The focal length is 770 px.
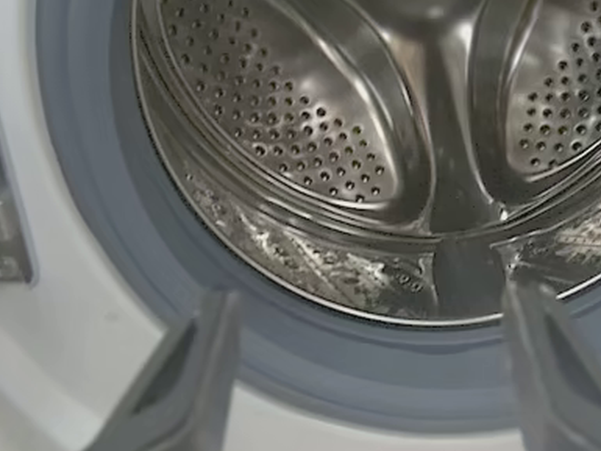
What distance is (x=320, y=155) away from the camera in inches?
29.65

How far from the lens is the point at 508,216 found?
2.464 ft

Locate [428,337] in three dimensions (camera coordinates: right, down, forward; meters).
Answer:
(0.074, 0.066, 0.440)

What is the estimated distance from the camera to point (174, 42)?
28.92 inches

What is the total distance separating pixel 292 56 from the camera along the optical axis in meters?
0.712

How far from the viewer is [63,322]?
391mm

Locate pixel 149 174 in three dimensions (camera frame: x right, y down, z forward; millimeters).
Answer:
(-72, -24, 383)

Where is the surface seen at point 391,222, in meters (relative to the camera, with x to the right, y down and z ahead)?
(0.091, -0.002, 0.772)

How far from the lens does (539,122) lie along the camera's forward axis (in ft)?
2.335

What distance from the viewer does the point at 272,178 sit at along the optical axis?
761 millimetres

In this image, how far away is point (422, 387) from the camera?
0.390m

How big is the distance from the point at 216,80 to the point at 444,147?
0.728ft

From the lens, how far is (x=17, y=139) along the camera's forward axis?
350mm
